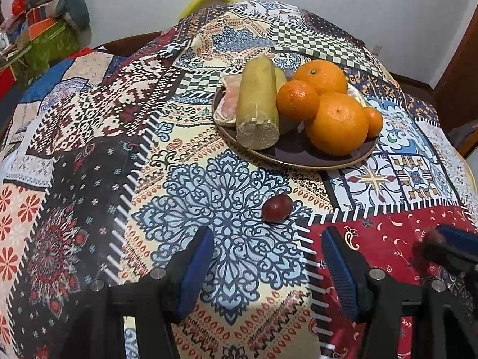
* **gripper opening for the dark red round fruit (m):** 0.026
* **the brown plate z distance from camera (m):** 0.212
* **estimated depth of the patchwork cloth at (127, 165) (m):** 0.168
